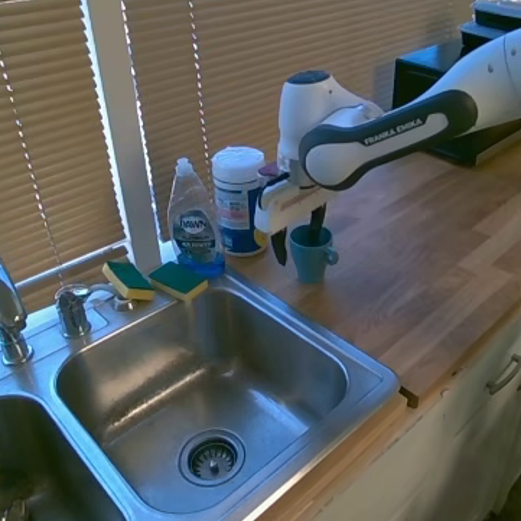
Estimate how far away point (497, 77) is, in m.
0.722
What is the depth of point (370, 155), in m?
0.793
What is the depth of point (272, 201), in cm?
94.3
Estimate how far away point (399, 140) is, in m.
0.771
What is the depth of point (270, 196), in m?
0.945
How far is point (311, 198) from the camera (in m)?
1.021
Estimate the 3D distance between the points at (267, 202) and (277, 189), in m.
0.028
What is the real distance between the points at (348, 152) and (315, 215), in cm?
29.8
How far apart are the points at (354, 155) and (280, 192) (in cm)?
18.9
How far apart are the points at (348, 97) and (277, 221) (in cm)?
23.7
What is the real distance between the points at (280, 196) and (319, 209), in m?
0.142
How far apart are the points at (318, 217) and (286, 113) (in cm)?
24.4
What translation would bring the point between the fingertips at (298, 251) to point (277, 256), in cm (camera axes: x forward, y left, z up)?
-3.7, 3.8, -0.6
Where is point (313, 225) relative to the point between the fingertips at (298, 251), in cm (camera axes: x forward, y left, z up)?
-0.2, -3.0, 4.9
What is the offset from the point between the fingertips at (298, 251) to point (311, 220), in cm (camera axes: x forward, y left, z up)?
-0.2, -2.5, 6.0
